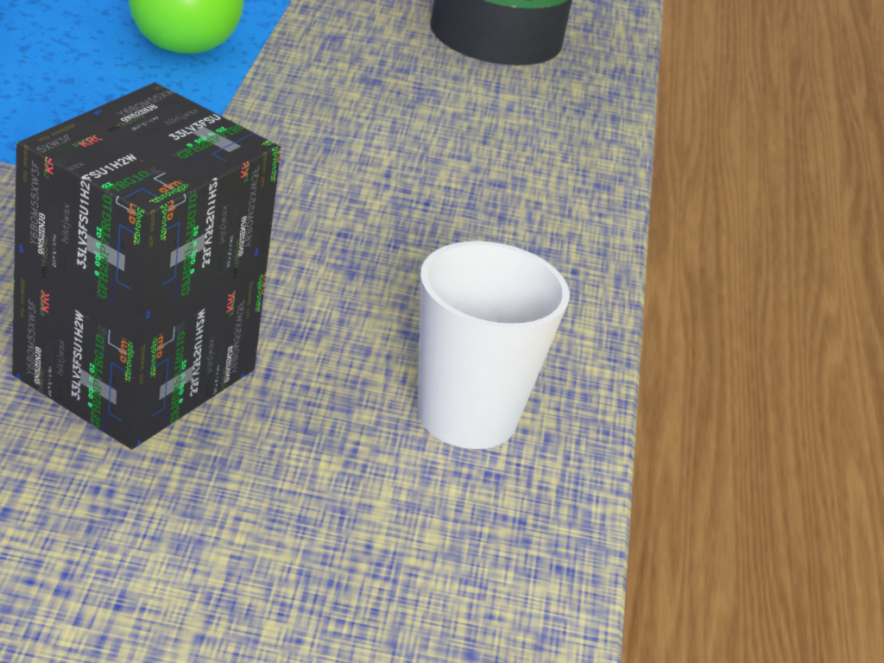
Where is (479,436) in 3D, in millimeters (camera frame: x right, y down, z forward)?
(17, 47, 773)

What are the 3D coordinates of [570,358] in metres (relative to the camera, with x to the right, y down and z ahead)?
(0.063, 0.013, 0.847)

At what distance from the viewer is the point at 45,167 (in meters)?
0.696

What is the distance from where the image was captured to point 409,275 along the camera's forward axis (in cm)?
88.4

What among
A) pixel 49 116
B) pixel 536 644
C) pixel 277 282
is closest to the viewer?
pixel 536 644

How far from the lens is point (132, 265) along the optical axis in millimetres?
690

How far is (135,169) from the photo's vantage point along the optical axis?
69.7 cm

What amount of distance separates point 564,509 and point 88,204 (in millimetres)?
242

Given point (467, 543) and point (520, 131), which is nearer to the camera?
point (467, 543)

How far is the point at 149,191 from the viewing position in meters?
0.685

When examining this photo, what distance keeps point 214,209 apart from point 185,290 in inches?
1.45

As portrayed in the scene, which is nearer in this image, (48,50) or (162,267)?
(162,267)

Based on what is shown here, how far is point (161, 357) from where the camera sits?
726 millimetres

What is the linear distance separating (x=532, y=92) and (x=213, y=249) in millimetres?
397

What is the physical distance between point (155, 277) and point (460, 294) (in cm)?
15.3

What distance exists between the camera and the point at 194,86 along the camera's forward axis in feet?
3.307

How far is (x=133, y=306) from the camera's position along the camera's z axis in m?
0.700
